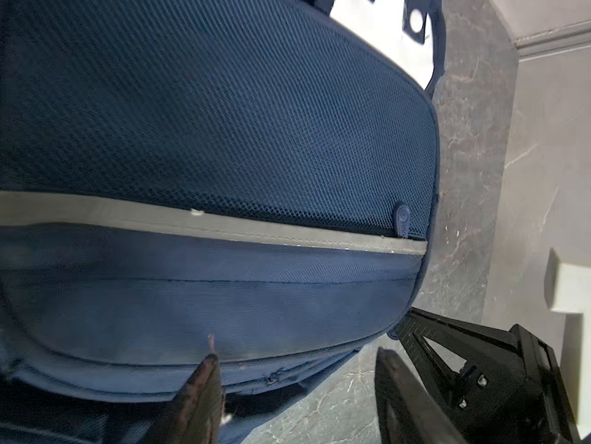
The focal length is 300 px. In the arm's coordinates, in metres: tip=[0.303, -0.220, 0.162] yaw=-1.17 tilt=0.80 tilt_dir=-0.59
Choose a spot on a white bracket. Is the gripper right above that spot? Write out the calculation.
White bracket: at (572, 290)
Where the gripper would land: (219, 320)
Error right in the image ≈ 0.156 m
Error up in the image ≈ 0.004 m
Image right, in the arm's axes = (cos(yaw), sin(yaw)) = (cos(-1.17), sin(-1.17)) = (0.390, -0.921)
Image up, in the arm's axes = (-sin(yaw), cos(yaw)) = (0.921, 0.390)
Move = error right × image right + error up × image up = 0.156 × (0.390, -0.921) + 0.004 × (0.921, 0.390) = (0.065, -0.142) m
Goal = tip + move = (0.303, -0.220) + (0.065, -0.142) = (0.368, -0.362) m
Distance to move = √(0.065² + (-0.142)²) = 0.156 m
Lined up (within 0.02 m)? 0.156 ≥ 0.02, so no
